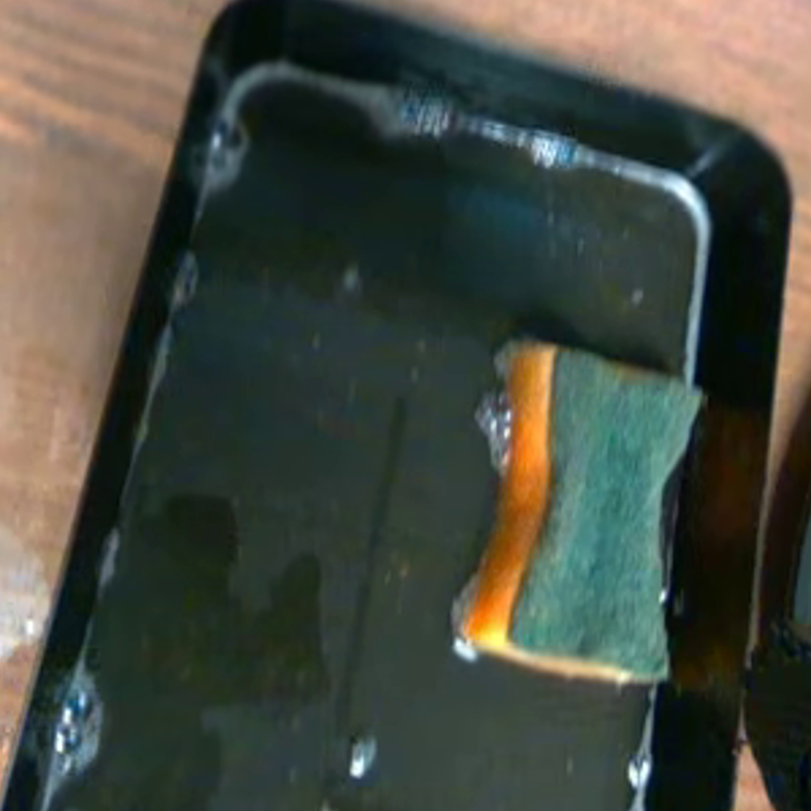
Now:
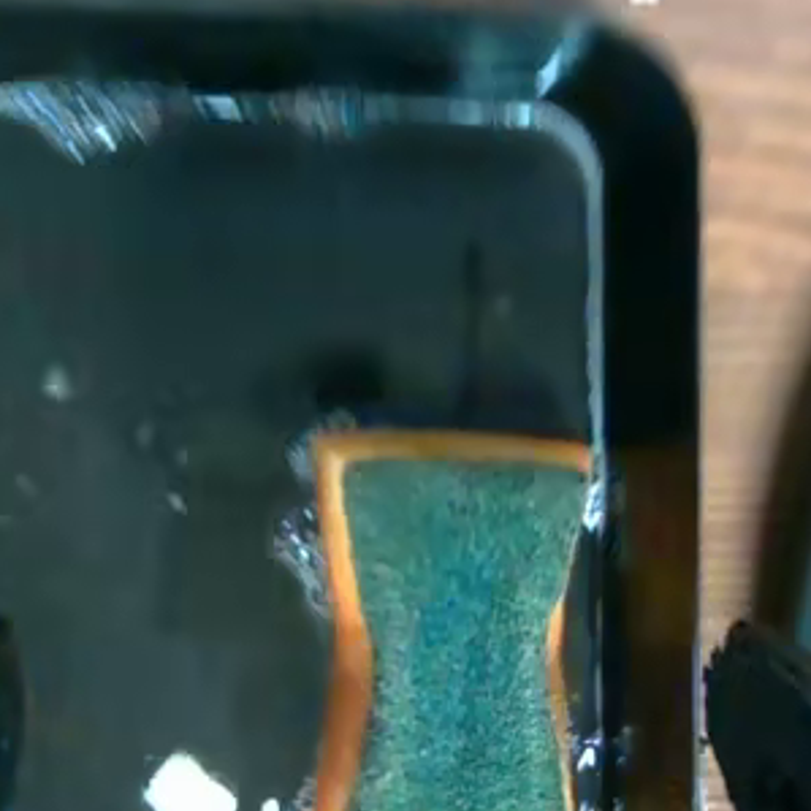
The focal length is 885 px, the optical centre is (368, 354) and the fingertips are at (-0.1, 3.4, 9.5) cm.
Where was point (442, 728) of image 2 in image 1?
[586, 543]
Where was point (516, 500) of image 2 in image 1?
[655, 400]
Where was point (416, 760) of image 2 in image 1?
[572, 554]
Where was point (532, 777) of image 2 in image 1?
[645, 576]
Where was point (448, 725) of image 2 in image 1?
[589, 542]
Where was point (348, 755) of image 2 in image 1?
[523, 544]
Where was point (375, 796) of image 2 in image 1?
[547, 567]
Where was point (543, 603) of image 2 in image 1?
[665, 465]
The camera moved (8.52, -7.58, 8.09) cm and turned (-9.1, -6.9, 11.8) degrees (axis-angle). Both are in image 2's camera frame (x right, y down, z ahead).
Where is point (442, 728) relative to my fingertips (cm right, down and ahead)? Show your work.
Match in image 1: (586, 543)
Lens distortion: small
Corrected for the turn = (586, 543) rotated by (9.1, 6.9, -11.8) degrees = (719, 345)
Shift in y = 345 - 728 = -383 px
Pixels from centre = 345 - 354 = -9 px
Depth = (focal length * move down - pixels from centre * move ahead) / shift = (885 * (-7.58) - (-9) * 8.09) / (-383) = (-6708.3 - (-72.81)) / (-383) = -6635.49 / (-383) = 17.3 cm
Right of the camera = (x - centre x) * depth / focal length = (442 - 368) * 17.3 / 885 = 1.4 cm
Down from the camera = (y - centre y) * depth / focal length = (728 - 354) * 17.3 / 885 = 7.3 cm
Offset = (right, down, depth) - fingertips = (1.4, 7.3, 17.3) - (-0.1, 3.4, 9.5) = (1.5, 3.9, 7.8) cm
Between the fingers? no
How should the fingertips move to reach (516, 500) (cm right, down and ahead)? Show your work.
Match in image 1: (655, 400)
Lens distortion: small
Corrected for the turn = (655, 400) rotated by (9.1, 6.9, -11.8) degrees = (770, 184)
Shift in y = 184 - 500 = -316 px
Pixels from centre = 184 - 354 = -170 px
Depth = (focal length * move down - pixels from centre * move ahead) / shift = (885 * (-7.58) - (-170) * 8.09) / (-316) = (-6708.3 - (-1375.3)) / (-316) = -5333 / (-316) = 16.9 cm
Right of the camera = (x - centre x) * depth / focal length = (516 - 368) * 16.9 / 885 = 2.8 cm
Down from the camera = (y - centre y) * depth / focal length = (500 - 354) * 16.9 / 885 = 2.8 cm
Offset = (right, down, depth) - fingertips = (2.8, 2.8, 16.9) - (-0.1, 3.4, 9.5) = (2.9, -0.6, 7.4) cm
Between the fingers? no
